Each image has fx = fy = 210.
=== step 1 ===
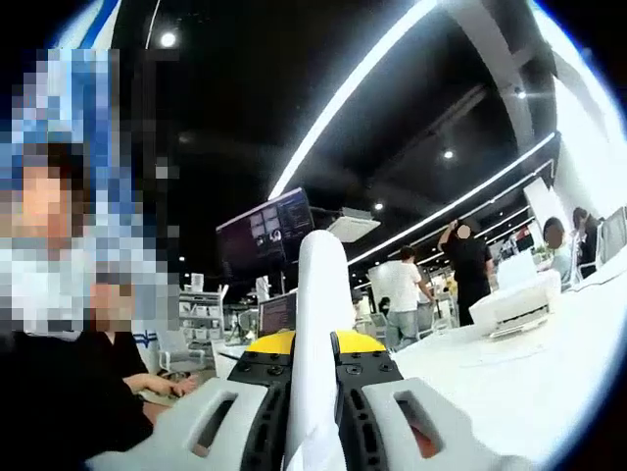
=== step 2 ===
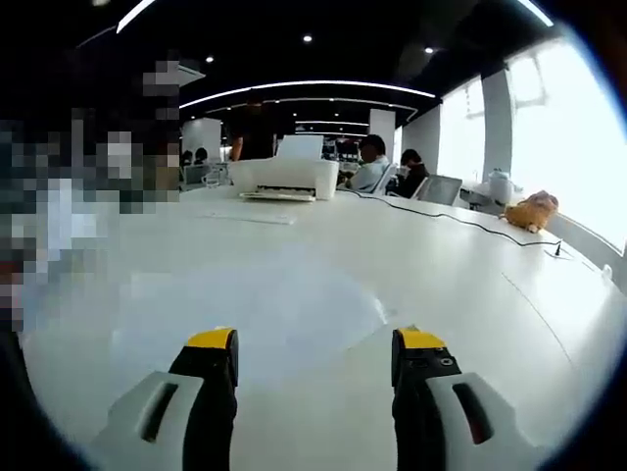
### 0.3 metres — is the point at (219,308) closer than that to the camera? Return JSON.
{"estimate": true}

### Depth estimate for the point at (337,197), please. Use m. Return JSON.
{"estimate_m": 0.82}

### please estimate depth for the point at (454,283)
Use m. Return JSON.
{"estimate_m": 0.25}

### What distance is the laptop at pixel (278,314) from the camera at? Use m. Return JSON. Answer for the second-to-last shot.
{"estimate_m": 0.92}

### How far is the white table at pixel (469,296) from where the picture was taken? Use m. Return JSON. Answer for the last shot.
{"estimate_m": 0.22}

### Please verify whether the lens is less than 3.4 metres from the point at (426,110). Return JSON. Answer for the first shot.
{"estimate": true}

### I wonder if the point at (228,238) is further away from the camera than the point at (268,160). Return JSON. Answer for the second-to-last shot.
{"estimate": false}

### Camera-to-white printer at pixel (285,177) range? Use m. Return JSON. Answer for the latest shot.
{"estimate_m": 0.76}

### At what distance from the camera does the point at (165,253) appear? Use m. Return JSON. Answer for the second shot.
{"estimate_m": 0.30}

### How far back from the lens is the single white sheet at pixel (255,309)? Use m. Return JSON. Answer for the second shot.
{"estimate_m": 0.20}

